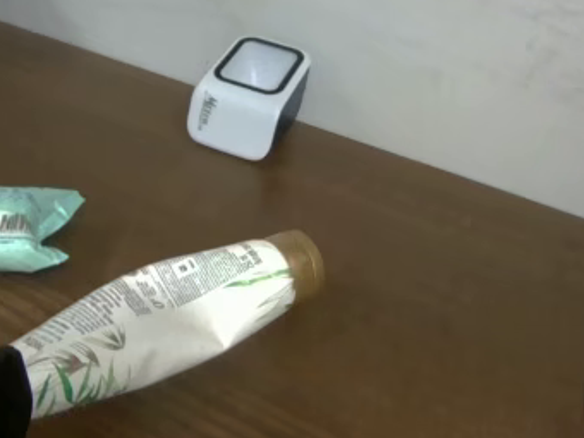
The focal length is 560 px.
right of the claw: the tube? no
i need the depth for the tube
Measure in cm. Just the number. 30.3
